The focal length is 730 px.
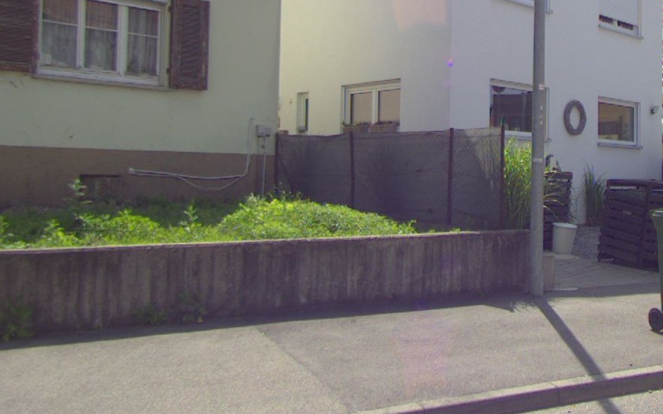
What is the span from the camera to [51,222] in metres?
8.39

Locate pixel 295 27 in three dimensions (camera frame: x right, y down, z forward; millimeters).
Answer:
(-754, -3778, 15986)

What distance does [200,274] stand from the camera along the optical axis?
23.2ft

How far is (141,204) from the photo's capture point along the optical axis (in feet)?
35.3

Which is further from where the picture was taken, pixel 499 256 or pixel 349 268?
pixel 499 256

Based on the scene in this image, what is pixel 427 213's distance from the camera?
9.25 meters

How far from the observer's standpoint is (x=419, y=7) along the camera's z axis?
42.1 feet

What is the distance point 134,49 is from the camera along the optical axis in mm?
11298

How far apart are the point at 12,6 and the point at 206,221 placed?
3.78 meters

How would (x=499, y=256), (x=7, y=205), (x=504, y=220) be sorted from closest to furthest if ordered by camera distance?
(x=499, y=256) → (x=504, y=220) → (x=7, y=205)

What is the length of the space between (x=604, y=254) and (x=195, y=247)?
20.8ft

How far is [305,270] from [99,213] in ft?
10.5

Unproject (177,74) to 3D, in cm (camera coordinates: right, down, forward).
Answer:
(-224, -190, 1112)

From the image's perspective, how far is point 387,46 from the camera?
13.6 m

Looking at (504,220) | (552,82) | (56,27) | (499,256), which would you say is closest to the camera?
(499,256)

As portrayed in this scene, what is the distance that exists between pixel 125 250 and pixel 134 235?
1.19m

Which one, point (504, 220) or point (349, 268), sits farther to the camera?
point (504, 220)

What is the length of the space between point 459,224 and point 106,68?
576 cm

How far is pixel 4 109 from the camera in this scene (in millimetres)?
9953

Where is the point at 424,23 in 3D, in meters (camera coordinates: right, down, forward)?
(1.68, -3.15, 12.75)

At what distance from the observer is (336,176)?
35.8 feet

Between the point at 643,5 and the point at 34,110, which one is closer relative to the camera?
the point at 34,110

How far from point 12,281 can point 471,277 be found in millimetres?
4375
